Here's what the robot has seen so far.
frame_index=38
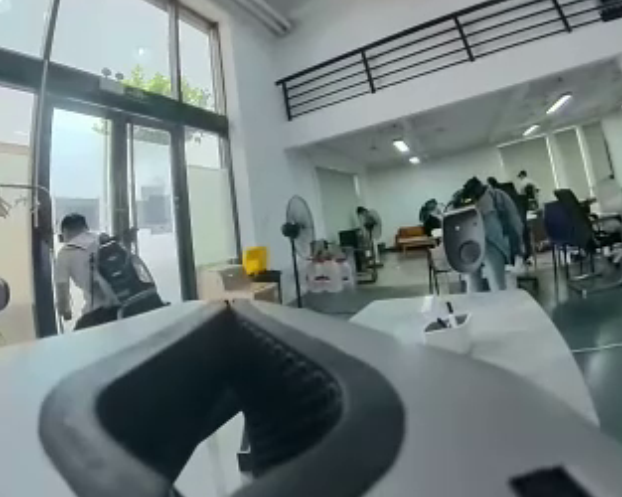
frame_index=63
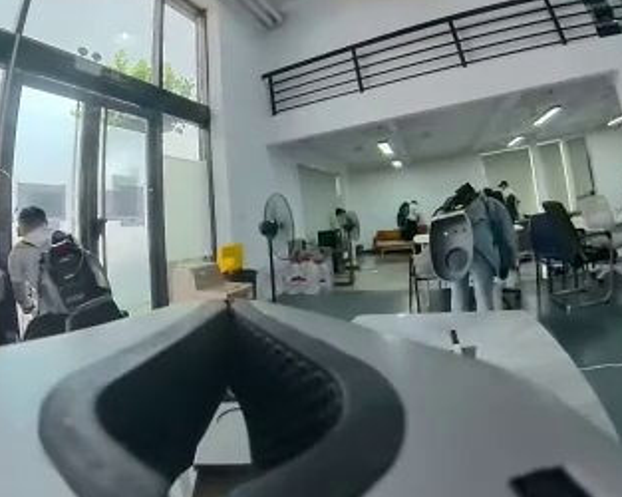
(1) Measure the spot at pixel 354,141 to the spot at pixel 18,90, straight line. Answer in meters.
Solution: 5.08 metres
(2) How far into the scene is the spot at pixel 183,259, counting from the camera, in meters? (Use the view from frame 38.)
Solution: 3.04 metres
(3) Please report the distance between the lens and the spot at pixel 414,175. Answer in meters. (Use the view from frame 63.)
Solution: 7.04 metres
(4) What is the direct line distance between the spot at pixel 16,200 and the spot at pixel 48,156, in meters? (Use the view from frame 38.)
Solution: 0.47 metres
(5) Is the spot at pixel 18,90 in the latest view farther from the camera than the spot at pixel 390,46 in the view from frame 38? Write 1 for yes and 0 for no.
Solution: 0
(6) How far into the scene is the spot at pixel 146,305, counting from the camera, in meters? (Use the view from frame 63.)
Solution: 2.74 metres
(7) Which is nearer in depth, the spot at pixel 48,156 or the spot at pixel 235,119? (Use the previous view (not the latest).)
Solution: The spot at pixel 48,156
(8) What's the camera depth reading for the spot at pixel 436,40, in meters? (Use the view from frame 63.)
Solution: 3.42 metres
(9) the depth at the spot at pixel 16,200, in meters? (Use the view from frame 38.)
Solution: 1.51 metres
